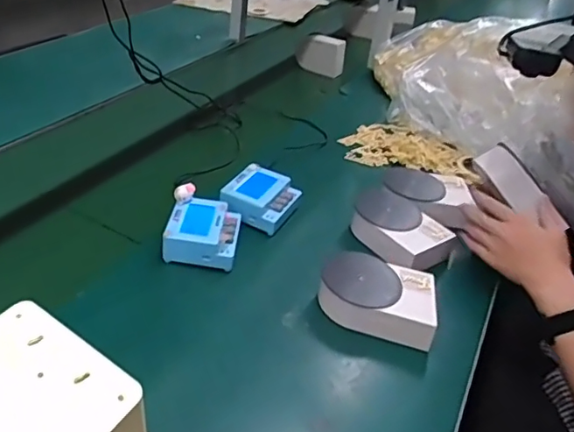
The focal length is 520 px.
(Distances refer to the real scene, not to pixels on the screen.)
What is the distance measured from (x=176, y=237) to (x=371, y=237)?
29.1 cm

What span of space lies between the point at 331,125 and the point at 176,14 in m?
0.766

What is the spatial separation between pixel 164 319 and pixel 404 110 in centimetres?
71.1

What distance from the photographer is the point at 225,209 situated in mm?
763

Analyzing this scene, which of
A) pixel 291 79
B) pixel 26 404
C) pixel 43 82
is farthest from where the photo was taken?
pixel 291 79

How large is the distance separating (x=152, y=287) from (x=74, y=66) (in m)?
0.667

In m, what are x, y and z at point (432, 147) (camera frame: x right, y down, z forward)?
(0.283, -0.140, 1.079)

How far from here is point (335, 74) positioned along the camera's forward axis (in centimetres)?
140.1

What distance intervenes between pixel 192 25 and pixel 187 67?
1.039 feet

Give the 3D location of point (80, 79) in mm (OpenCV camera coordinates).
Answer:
(-472, -310, 1106)

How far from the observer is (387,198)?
855mm

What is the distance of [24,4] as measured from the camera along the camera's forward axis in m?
2.203

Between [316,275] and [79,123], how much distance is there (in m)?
0.600

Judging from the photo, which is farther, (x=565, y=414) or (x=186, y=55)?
(x=186, y=55)

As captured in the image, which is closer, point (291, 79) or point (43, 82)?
point (43, 82)

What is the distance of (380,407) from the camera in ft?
2.026

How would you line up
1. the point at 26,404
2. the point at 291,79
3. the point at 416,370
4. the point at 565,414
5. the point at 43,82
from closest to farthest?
the point at 26,404 → the point at 416,370 → the point at 565,414 → the point at 43,82 → the point at 291,79

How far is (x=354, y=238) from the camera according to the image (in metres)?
0.831

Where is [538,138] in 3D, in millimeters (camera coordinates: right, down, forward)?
(471, -153, 1067)

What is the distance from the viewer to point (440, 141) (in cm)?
109.7

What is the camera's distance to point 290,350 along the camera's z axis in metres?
0.642

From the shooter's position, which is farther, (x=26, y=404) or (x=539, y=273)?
(x=539, y=273)

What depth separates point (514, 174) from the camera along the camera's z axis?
0.762 m
